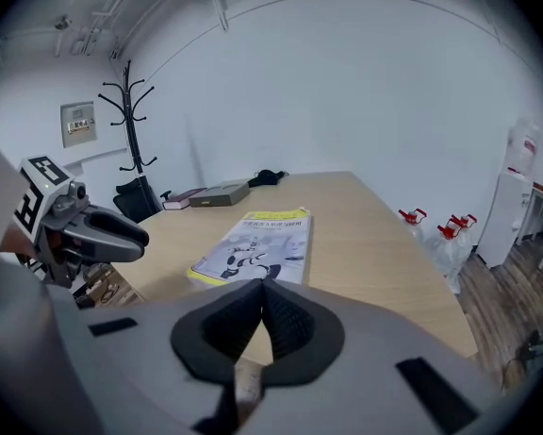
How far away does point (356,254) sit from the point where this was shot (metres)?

about 0.230 metres

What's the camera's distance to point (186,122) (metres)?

about 1.006 metres

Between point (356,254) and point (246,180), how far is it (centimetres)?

about 91.1 centimetres

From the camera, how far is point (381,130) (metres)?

about 0.671 metres

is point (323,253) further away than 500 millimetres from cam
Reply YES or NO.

NO

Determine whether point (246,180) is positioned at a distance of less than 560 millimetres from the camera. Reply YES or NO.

NO

